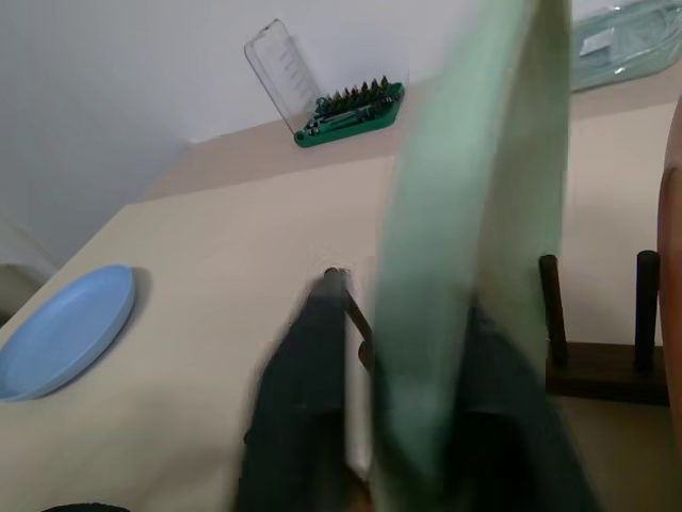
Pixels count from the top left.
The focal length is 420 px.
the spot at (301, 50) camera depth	65.1cm.
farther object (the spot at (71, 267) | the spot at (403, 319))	The spot at (71, 267).
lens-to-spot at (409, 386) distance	6.4cm.
